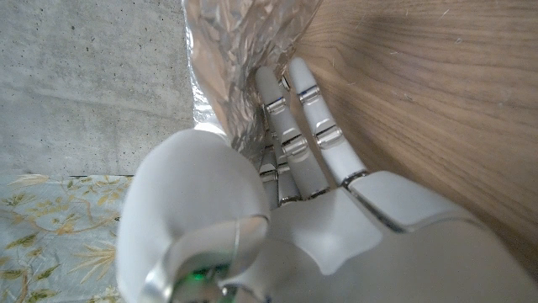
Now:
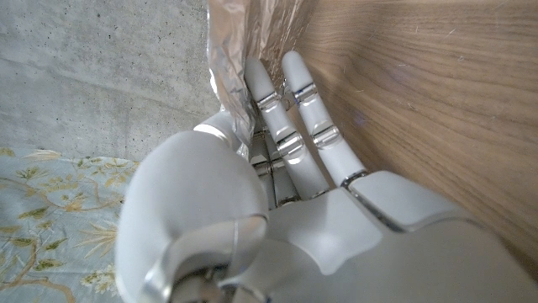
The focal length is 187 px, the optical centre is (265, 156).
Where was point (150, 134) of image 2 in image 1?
[141, 145]
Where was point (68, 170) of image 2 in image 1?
[57, 192]
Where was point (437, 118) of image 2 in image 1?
[437, 108]
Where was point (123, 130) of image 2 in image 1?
[113, 144]
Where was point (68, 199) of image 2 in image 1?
[59, 221]
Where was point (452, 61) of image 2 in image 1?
[449, 45]
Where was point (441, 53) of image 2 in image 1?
[436, 37]
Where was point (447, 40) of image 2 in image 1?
[442, 22]
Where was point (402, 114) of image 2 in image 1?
[398, 106]
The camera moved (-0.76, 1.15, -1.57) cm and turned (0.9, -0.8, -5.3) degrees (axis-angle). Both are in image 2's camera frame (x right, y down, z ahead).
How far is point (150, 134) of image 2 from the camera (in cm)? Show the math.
Match in image 1: (141, 145)
Lens distortion: small
Corrected for the turn = (141, 145) rotated by (-0.9, 0.8, 5.3) degrees = (146, 137)
Shift in x = 146 - 150 = -4 px, too small to triangulate
Depth by eye: about 85.1 cm
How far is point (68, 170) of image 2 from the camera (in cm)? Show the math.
Match in image 1: (57, 192)
Lens distortion: small
Corrected for the turn = (57, 192) rotated by (-0.9, 0.8, 5.3) degrees = (60, 175)
Shift in x = 60 - 68 = -8 px, too small to triangulate
Depth by eye: about 63.5 cm
